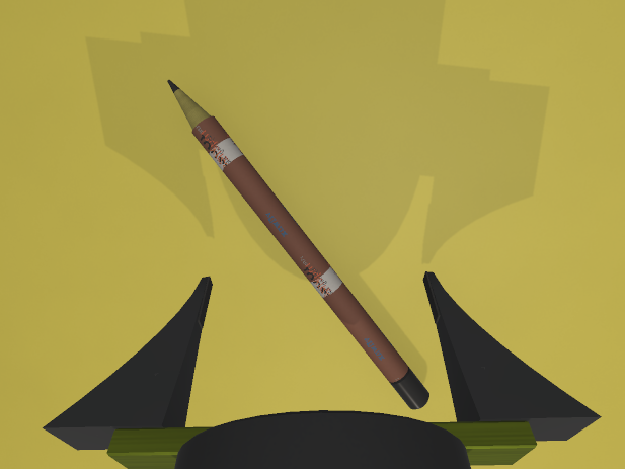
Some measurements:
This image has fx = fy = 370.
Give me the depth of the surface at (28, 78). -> 137 millimetres
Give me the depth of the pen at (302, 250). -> 131 millimetres
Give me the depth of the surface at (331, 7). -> 123 millimetres
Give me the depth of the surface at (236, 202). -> 139 millimetres
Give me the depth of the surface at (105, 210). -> 145 millimetres
